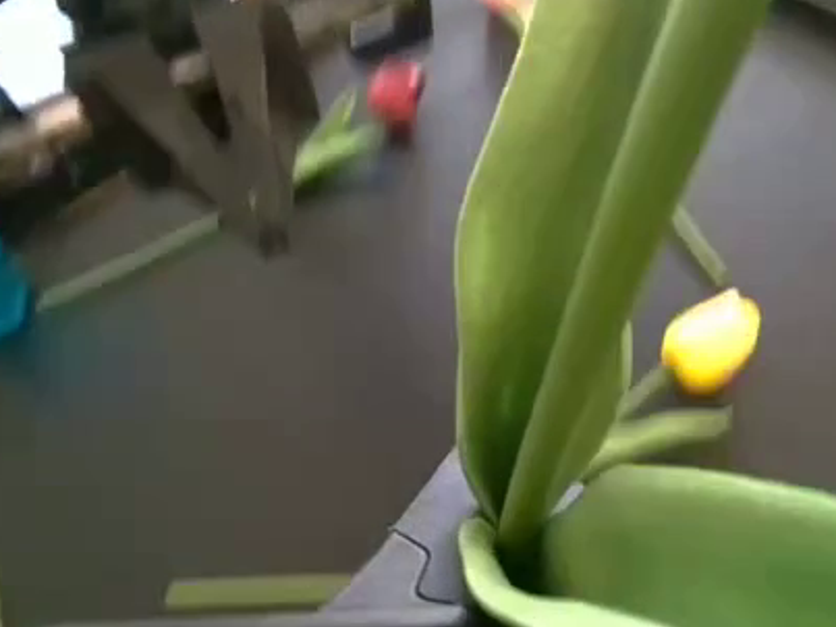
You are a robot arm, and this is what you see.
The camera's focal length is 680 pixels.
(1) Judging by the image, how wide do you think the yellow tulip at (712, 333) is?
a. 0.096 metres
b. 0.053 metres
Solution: b
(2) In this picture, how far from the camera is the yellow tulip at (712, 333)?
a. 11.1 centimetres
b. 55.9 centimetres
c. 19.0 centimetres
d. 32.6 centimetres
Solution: d
